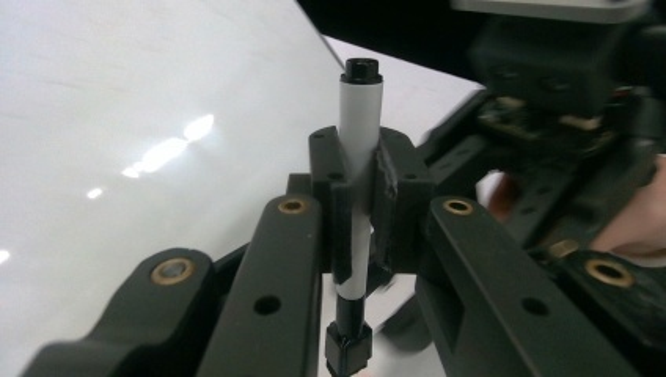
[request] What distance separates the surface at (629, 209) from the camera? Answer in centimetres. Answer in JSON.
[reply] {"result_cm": 13.6}
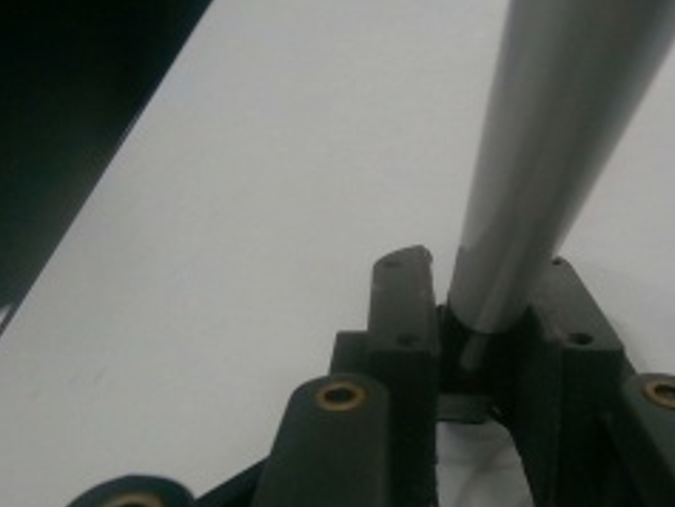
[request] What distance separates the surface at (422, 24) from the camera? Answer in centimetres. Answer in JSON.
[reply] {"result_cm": 16.3}
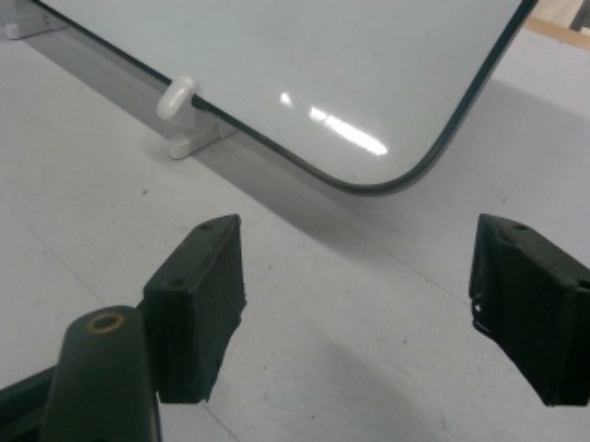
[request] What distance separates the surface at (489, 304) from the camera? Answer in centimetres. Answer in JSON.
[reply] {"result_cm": 8.9}
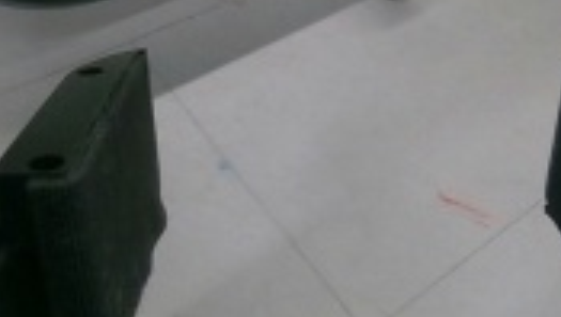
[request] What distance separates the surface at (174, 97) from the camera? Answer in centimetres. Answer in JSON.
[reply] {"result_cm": 16.9}
